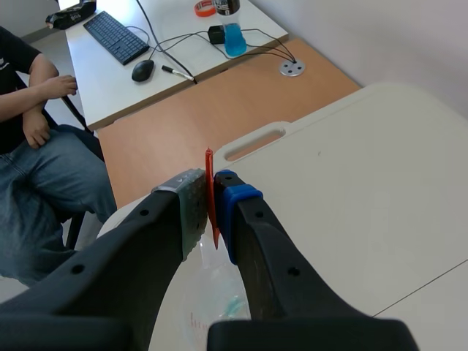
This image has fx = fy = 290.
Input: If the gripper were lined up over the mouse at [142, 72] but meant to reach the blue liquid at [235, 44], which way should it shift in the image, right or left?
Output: right
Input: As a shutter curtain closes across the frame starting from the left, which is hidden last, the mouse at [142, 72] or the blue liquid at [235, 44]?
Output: the blue liquid
